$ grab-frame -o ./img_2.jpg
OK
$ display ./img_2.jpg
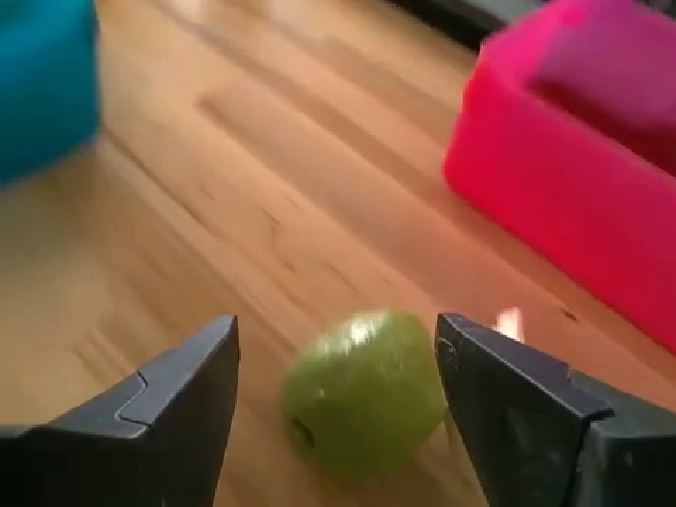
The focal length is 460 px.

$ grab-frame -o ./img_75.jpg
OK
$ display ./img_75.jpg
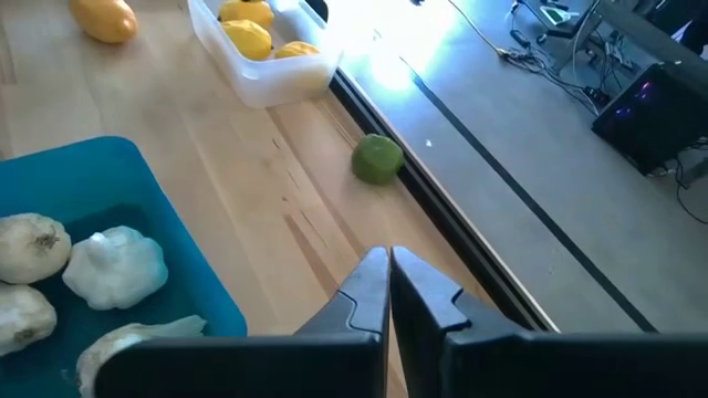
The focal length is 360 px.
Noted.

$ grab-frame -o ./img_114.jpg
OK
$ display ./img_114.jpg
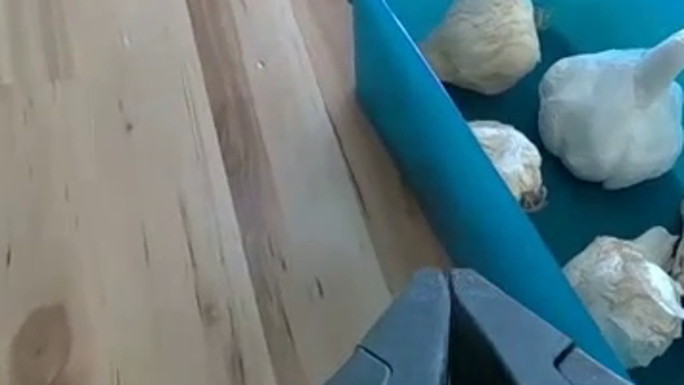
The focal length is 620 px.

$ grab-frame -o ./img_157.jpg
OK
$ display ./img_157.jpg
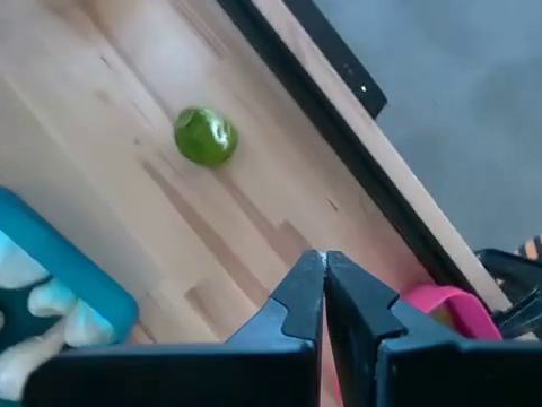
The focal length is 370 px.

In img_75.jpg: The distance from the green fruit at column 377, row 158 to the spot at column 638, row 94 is 2.568m.
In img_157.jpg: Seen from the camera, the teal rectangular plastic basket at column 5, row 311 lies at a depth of 0.320m.
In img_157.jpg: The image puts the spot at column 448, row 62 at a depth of 1.170m.
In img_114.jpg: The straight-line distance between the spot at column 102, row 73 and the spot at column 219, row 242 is 0.088m.
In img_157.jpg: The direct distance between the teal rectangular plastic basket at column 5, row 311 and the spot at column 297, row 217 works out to 0.259m.
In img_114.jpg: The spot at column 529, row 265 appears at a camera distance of 0.158m.
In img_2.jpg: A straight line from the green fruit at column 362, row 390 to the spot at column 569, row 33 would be 0.238m long.
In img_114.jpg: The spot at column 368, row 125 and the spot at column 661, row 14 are 0.122m apart.
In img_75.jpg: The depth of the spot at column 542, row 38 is 2.999m.
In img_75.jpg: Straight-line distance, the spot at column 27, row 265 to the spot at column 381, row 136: 0.292m.
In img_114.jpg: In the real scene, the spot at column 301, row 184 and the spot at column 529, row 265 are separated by 0.100m, point to point.
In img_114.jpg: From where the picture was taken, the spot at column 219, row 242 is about 0.219m away.
